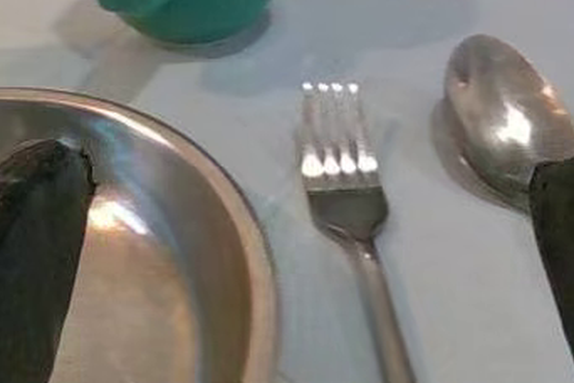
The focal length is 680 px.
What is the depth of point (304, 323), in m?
0.171
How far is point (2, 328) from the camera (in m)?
0.069
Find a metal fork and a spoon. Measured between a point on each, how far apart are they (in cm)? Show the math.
Metal fork: pixel (360, 242), depth ~ 19.0 cm
Spoon: pixel (509, 111), depth ~ 21.4 cm
Gap in the image plane ~ 6.3 cm
Depth gap = 21.4 - 19.0 = 2.4 cm
Total distance = sqrt(gap in the image plane**2 + depth gap**2) = sqrt(6.3**2 + 2.4**2) = 6.7 cm
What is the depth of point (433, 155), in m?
0.225
